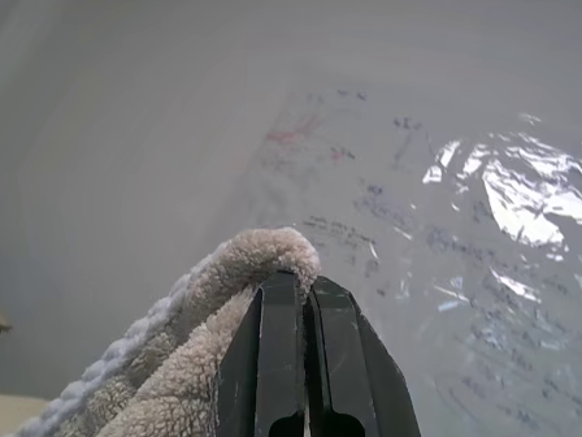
(1) How far does the camera sit from pixel 48,171, in m? Return JSON.
Solution: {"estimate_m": 1.85}
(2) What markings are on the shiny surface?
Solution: handwritten scribbles
(3) How far away does pixel 121,276 sit from the point where this was shot, in m? Return JSON.
Solution: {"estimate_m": 1.60}
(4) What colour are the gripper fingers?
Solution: black
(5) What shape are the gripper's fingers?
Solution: tapered, narrowing at the tips
(6) How far is pixel 179,213 from me, looking through this camera, in m? Return JSON.
Solution: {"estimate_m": 1.61}
(7) Does the towel at 163,416 or pixel 539,134 sit farther from the camera? Return JSON.
Solution: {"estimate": "pixel 539,134"}
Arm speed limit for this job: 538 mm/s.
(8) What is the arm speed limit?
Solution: 538 mm/s
